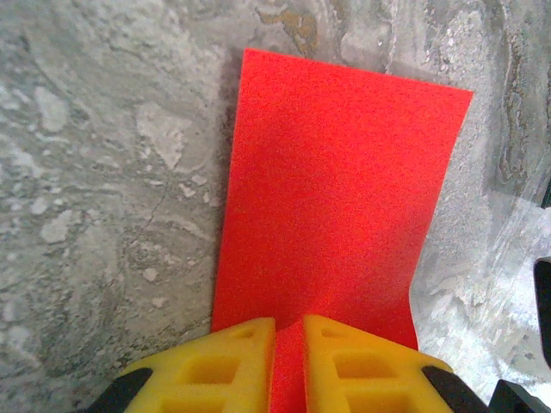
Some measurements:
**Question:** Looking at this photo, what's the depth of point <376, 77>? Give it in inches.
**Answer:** 3.2 in

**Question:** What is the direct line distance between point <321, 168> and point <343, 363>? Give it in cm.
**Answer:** 4.4 cm

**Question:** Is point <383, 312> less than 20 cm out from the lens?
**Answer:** Yes

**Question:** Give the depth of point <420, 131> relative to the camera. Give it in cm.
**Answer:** 10.2 cm

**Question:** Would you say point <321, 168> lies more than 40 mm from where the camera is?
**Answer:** Yes

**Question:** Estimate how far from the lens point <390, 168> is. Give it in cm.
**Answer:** 9.9 cm

